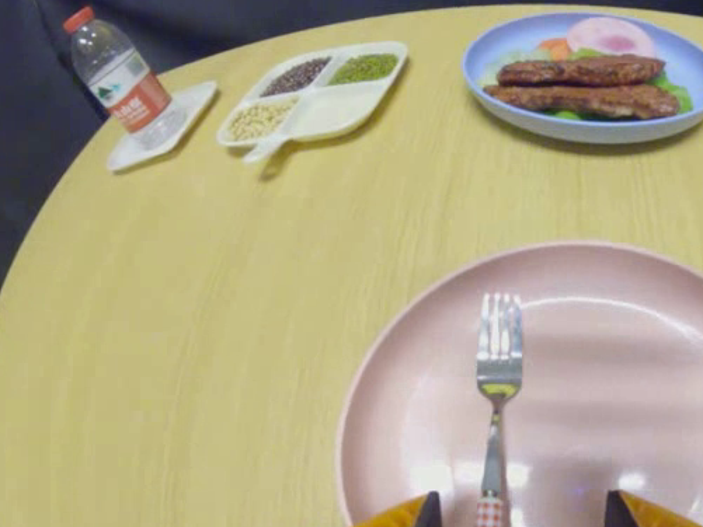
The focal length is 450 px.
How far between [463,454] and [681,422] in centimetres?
9.5

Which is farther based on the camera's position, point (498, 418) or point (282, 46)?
point (282, 46)

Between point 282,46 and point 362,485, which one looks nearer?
point 362,485

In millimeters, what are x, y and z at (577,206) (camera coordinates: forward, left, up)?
(236, -127, 40)

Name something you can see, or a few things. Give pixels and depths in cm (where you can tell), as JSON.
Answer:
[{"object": "fork", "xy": [496, 453], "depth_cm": 16.0}, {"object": "pink plate", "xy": [663, 353], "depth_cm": 15.9}, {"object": "water bottle", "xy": [118, 79]}]

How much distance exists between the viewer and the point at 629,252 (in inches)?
6.87

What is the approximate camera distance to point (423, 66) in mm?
385

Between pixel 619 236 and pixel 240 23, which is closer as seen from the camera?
pixel 619 236

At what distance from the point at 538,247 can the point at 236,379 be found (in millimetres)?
178

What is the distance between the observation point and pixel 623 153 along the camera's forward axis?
0.821 feet

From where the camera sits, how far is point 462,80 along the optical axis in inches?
13.82

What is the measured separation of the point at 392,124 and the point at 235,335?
20.8cm

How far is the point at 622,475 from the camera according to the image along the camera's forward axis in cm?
13.6

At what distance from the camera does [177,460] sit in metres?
0.22

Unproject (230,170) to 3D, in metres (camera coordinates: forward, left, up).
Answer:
(0.374, 0.110, 0.090)

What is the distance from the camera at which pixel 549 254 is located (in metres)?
0.19

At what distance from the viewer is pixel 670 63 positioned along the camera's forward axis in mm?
284

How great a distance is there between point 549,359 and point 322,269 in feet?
0.47
